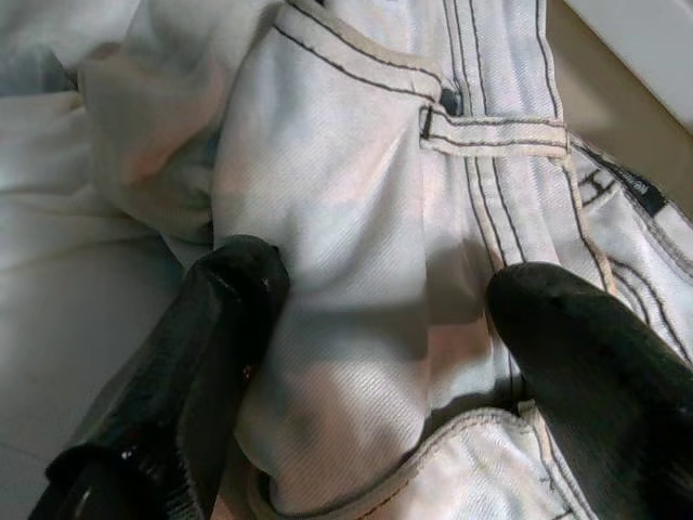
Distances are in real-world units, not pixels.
How far off is the point at <631, 471> from the point at <293, 262>? Round it. Write numbers in words. -> Seven centimetres
How much distance separates the camera from the point at <290, 504>? Round it. Write numbers in words. -> Eight centimetres
How far is the point at <511, 285> from where the picture was taken? Round it. Write numbers in words. -> Nine centimetres
What's the range from the camera to the point at <136, 114>? Round it. Write numbers in words. -> Ten centimetres
What's the camera's distance to the point at <491, 371>? Round it. Write numbers in words. -> Ten centimetres
What's the camera depth reading for the point at <293, 262>? Round it. Write numbers in words. -> Nine centimetres
